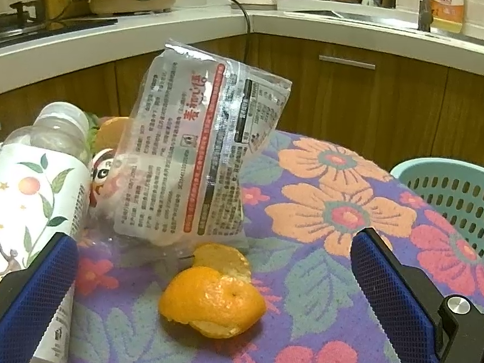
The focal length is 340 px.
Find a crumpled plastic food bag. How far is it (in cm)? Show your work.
Position in the image: (198, 155)
Endpoints: (158, 246), (225, 57)
Apparent size = √((225 - 158)² + (246 - 57)²) = 201 px
Real size ≈ 11.8 cm
Depth = focal length × real size / apparent size = 340 × 11.8 / 201 = 20.0 cm
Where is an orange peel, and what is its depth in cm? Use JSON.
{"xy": [211, 299], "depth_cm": 16.2}
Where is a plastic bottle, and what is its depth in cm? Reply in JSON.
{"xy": [16, 232], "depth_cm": 13.5}
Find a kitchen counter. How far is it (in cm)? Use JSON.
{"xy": [326, 21], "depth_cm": 76.6}
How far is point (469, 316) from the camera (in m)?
0.056
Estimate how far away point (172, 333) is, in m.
0.170
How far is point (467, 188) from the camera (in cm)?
44.2
